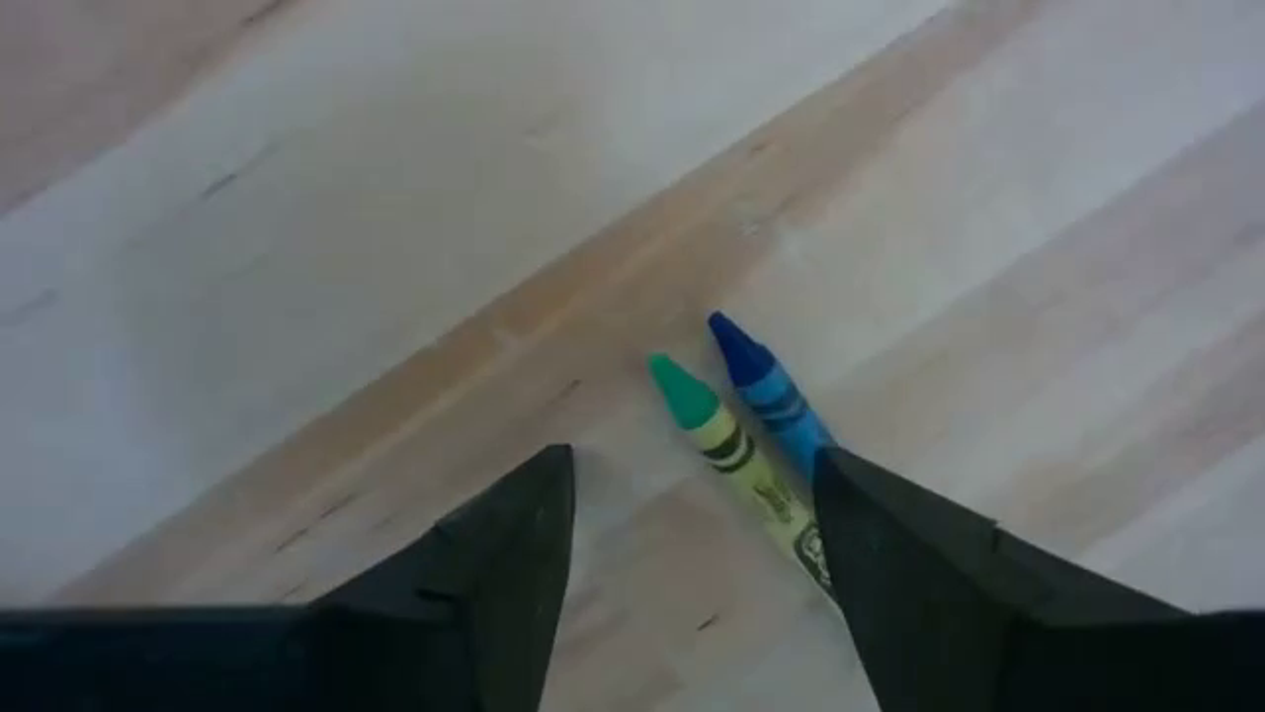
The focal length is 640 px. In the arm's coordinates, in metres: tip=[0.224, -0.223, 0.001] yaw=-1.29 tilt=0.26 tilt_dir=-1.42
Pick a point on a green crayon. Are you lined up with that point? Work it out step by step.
Green crayon: at (710, 424)
Spot straight below the gripper: (680, 447)
Offset right in the picture ~ 0.003 m
Offset up in the picture ~ 0.008 m
Picture right, in the arm's axes = (cos(yaw), sin(yaw)) = (cos(-1.29), sin(-1.29)) = (0.277, -0.961)
Picture up, in the arm's axes = (-sin(yaw), cos(yaw)) = (0.961, 0.277)
Move = offset right * picture right + offset up * picture up = 0.003 * (0.277, -0.961) + 0.008 * (0.961, 0.277) = (0.009, -0.001) m
Target = tip + move = (0.224, -0.223) + (0.009, -0.001) = (0.233, -0.224) m
Distance to move = sqrt(0.009**2 + (-0.001)**2) = 0.009 m
Lined up (within 0.02 m)? 0.009 < 0.02, so yes
